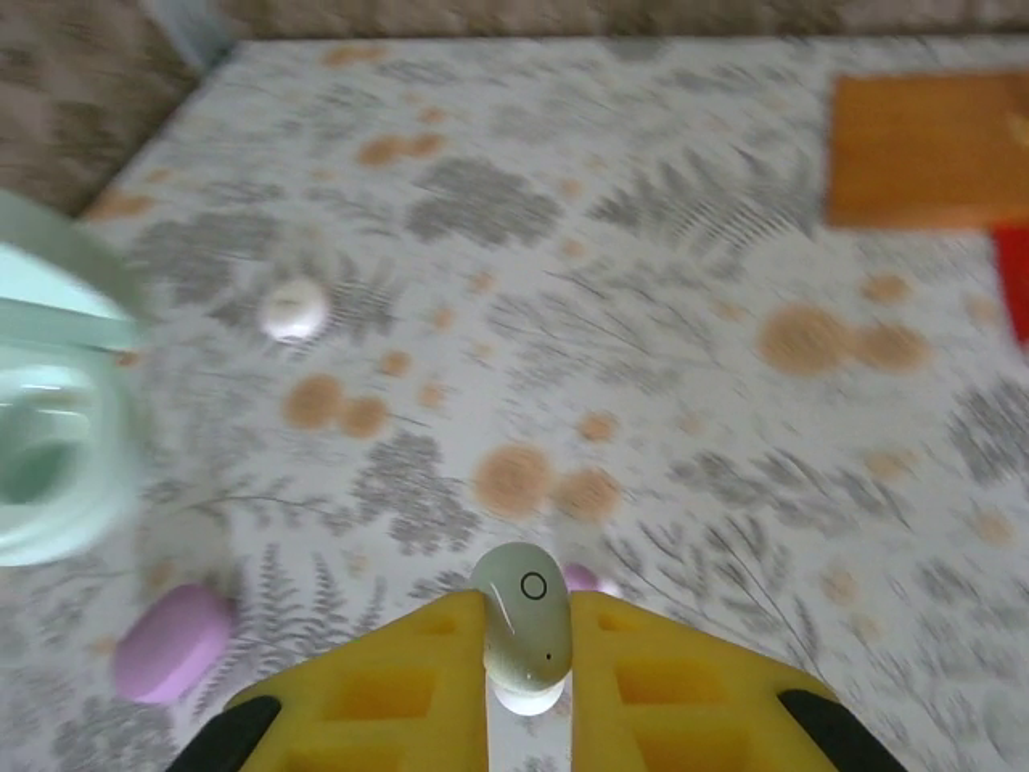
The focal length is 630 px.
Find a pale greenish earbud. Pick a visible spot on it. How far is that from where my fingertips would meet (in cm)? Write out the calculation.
Where the fingertips would meet: at (527, 624), depth ≈ 9.3 cm
Pale greenish earbud: at (520, 579), depth ≈ 9.2 cm
Ahead = object depth - fingertip depth = 9.2 - 9.3 = -0.1 cm
Right of the fingertips ≈ -0.1 cm
Down from the fingertips ≈ -0.7 cm
Straight-line distance = √(ahead² + right² + down²) = √((-0.1)² + (-0.1)² + (-0.7)²) = 0.7 cm
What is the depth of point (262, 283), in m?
0.47
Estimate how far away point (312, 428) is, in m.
0.39
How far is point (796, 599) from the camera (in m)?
0.27
